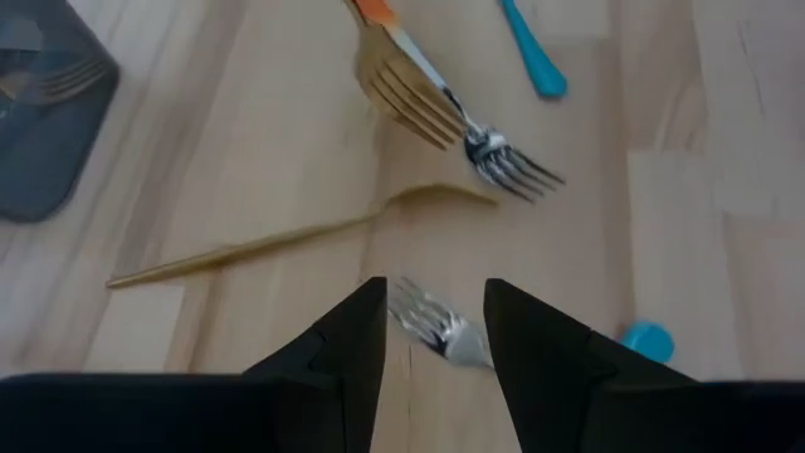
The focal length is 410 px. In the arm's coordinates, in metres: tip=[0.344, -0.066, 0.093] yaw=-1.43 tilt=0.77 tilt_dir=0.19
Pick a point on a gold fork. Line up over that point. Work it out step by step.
Gold fork: at (29, 88)
Spot straight below the gripper: (436, 350)
Error right in the image ≈ -0.209 m
Error up in the image ≈ 0.125 m
Image right, in the arm's axes = (cos(yaw), sin(yaw)) = (cos(-1.43), sin(-1.43)) = (0.140, -0.990)
Image up, in the arm's axes = (-sin(yaw), cos(yaw)) = (0.990, 0.140)
Move = error right × image right + error up × image up = -0.209 × (0.140, -0.990) + 0.125 × (0.990, 0.140) = (0.094, 0.224) m
Goal = tip + move = (0.344, -0.066) + (0.094, 0.224) = (0.438, 0.158) m
Length of the move = √(0.094² + 0.224²) = 0.243 m
Lined up already (within 0.02 m)? 0.243 ≥ 0.02, so no
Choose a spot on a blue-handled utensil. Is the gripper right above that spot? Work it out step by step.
Blue-handled utensil: at (549, 81)
Spot straight below the gripper: (436, 350)
Error right in the image ≈ 0.072 m
Error up in the image ≈ 0.154 m
Image right, in the arm's axes = (cos(yaw), sin(yaw)) = (cos(-1.43), sin(-1.43)) = (0.140, -0.990)
Image up, in the arm's axes = (-sin(yaw), cos(yaw)) = (0.990, 0.140)
Move = error right × image right + error up × image up = 0.072 × (0.140, -0.990) + 0.154 × (0.990, 0.140) = (0.163, -0.050) m
Goal = tip + move = (0.344, -0.066) + (0.163, -0.050) = (0.507, -0.116) m
Length of the move = √(0.163² + (-0.050)²) = 0.170 m
Lined up (within 0.02 m)? 0.170 ≥ 0.02, so no
